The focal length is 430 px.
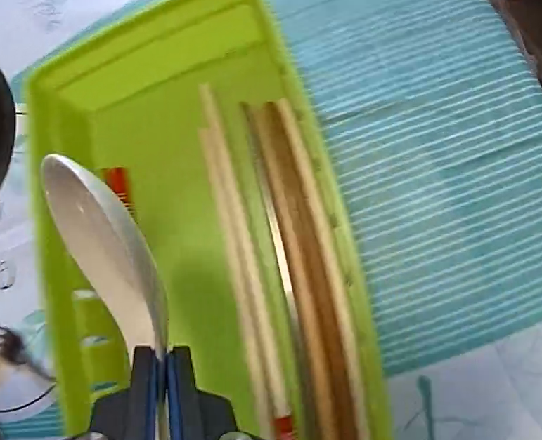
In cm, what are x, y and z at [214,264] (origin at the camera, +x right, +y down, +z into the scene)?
(-2.3, 1.9, 17.9)

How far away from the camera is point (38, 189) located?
0.154m

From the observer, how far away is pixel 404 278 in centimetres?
16.3

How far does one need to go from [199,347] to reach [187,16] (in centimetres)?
14.2

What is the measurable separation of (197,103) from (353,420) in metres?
0.152

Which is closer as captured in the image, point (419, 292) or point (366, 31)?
point (419, 292)

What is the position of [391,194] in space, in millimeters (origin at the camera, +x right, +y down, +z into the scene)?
(50, -11, 170)

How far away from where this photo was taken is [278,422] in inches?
6.14

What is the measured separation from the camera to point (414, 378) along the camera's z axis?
155mm

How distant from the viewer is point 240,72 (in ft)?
0.630

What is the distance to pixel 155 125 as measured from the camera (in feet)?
0.649

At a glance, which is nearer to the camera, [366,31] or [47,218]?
[47,218]

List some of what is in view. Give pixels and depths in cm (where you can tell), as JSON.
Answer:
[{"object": "pale spoon", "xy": [102, 234]}, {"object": "green tray", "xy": [74, 101], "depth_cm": 19.3}]

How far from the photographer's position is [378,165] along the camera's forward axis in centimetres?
17.4

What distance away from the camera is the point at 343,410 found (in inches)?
5.92

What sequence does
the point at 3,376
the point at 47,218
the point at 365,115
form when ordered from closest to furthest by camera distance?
the point at 47,218 < the point at 365,115 < the point at 3,376

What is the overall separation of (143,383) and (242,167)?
11.0 centimetres

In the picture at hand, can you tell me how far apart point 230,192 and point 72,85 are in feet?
0.306
